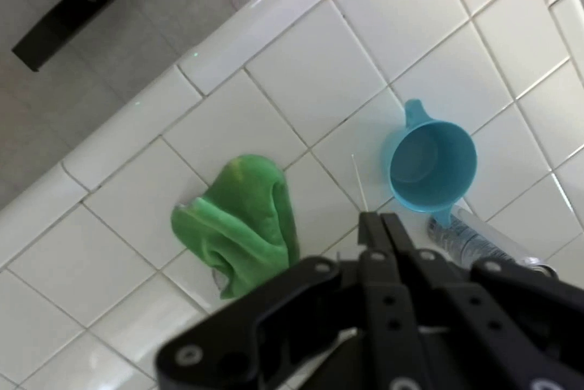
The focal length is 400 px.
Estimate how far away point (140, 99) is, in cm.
39.9
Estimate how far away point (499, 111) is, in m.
0.47
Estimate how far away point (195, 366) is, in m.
0.08
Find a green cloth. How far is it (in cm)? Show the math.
Pixel: (234, 228)
Endpoints: (200, 258), (287, 193)
Span in pixels = sqrt((287 - 200)^2 + (258 - 193)^2) = 109 px
Physical span ≈ 12.4 cm
Depth = focal length * physical span / span in pixels = 400 * 12.4 / 109 = 45.5 cm
